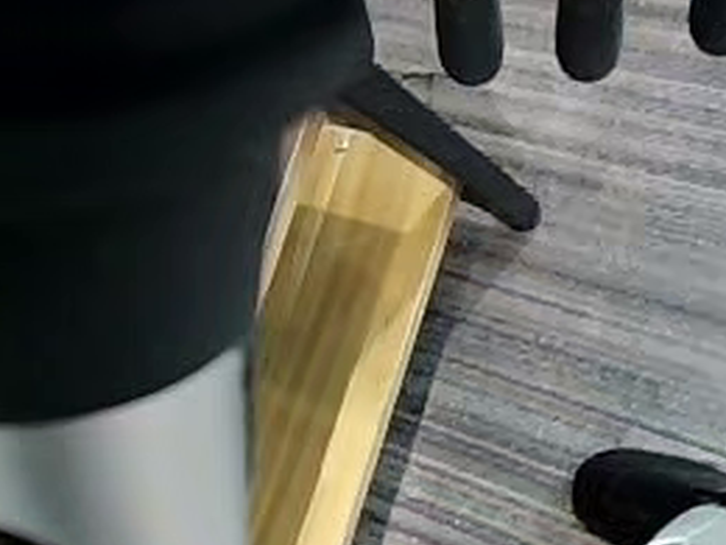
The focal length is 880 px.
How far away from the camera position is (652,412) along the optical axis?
1.867 ft

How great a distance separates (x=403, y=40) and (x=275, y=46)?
0.65 m

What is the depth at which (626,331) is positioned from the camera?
58.2cm

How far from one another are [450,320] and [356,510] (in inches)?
6.22

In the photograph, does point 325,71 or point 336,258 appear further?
point 336,258

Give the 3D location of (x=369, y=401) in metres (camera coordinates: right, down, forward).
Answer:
(0.005, 0.078, 0.540)

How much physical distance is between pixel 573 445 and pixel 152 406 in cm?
56.1

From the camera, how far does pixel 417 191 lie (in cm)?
54.8

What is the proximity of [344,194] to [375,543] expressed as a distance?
0.25 metres

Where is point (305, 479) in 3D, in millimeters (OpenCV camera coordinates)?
(-34, 125, 540)

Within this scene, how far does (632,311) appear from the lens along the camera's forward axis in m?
0.58

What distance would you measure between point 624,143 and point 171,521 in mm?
581

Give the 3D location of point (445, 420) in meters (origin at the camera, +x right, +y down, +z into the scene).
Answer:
(0.059, 0.105, 0.622)

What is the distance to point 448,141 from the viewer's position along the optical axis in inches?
17.92

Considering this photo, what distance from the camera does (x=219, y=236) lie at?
53mm

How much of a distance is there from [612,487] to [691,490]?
0.05 metres

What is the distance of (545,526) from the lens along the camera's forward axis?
1.915ft

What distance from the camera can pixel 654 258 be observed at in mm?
582

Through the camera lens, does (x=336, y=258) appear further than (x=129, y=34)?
Yes

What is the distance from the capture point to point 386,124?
40.4 centimetres

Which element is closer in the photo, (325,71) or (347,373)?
(325,71)
